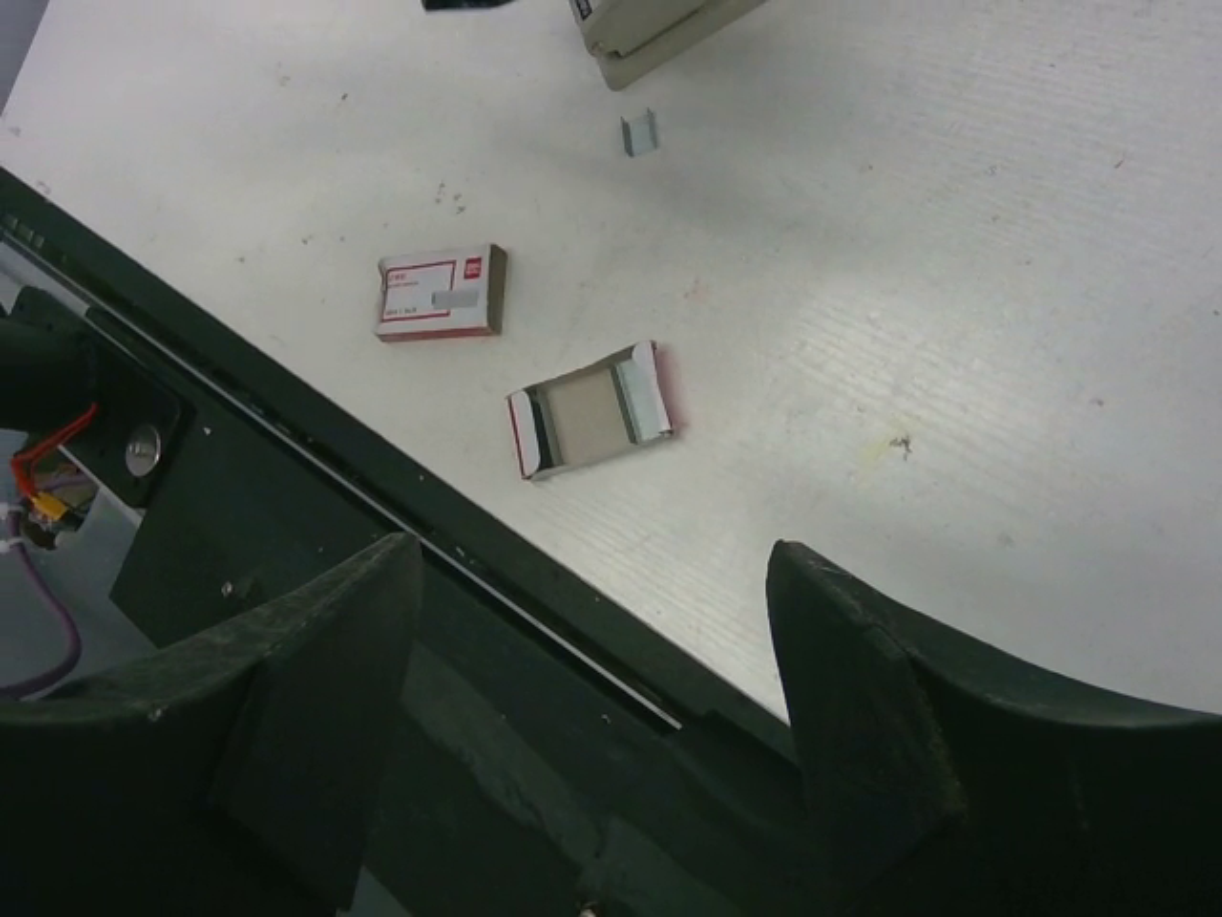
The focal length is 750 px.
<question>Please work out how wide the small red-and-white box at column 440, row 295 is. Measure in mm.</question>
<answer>Best guess: 42mm.</answer>
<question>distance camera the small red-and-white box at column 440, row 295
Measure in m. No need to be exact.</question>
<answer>Around 0.34m.</answer>
